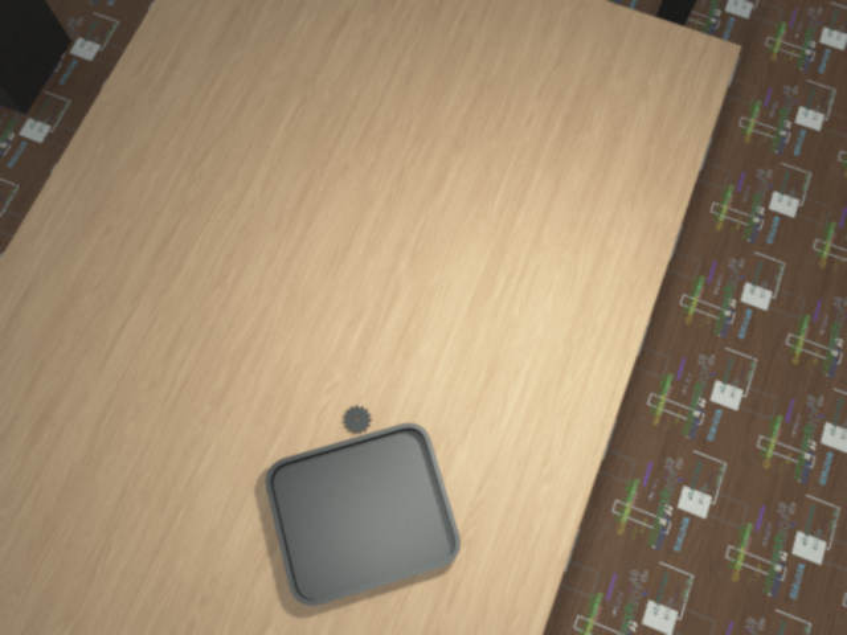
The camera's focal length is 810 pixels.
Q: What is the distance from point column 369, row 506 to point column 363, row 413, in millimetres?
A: Roughly 127 millimeters.
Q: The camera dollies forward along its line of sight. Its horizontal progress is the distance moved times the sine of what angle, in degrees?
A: Roughly 17°.
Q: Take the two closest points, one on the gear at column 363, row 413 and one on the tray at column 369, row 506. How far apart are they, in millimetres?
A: Roughly 7 millimeters.
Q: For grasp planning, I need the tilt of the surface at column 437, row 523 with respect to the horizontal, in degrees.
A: Roughly 0°.
